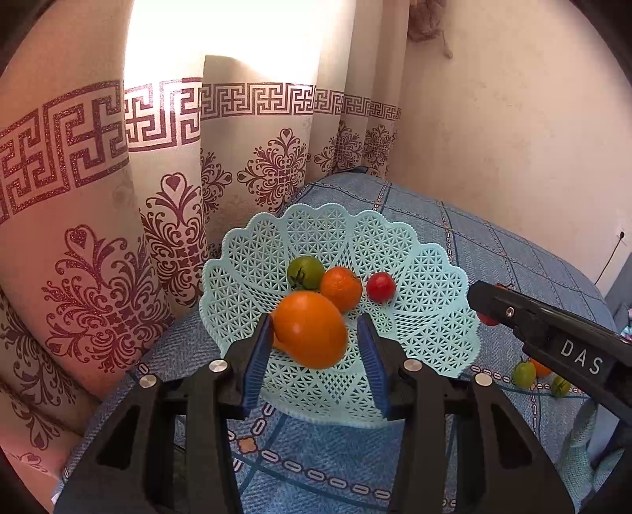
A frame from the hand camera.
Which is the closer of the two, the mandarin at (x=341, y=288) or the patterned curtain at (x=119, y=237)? patterned curtain
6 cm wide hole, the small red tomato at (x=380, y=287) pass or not Yes
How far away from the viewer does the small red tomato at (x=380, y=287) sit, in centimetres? 21.9
